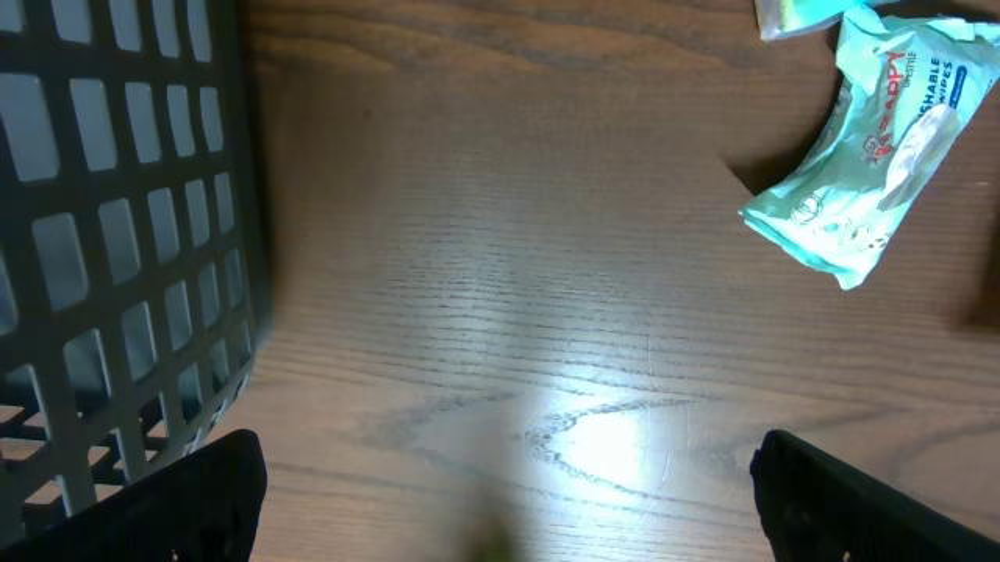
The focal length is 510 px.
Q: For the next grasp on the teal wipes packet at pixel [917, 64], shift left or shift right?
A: right
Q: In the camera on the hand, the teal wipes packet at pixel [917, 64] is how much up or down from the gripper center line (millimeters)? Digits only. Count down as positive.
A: -62
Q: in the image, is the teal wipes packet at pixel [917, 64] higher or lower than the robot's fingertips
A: higher
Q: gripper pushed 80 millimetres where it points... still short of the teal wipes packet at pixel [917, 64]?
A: yes
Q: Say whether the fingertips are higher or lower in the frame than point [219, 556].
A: higher
